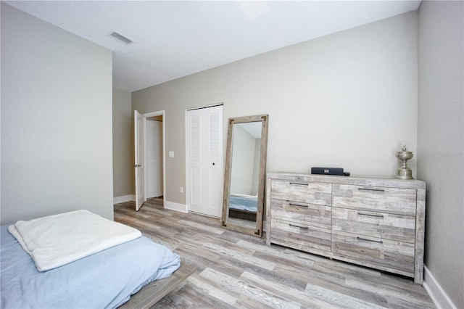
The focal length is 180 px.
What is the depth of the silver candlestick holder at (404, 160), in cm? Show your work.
Endpoints: (405, 144), (405, 179)
Actual size ≈ 35.9 cm
Size in pixels = 179 - 144 = 35 px
Depth = focal length · actual size / size in pixels = 180 · 35.9 / 35 = 184.6 cm
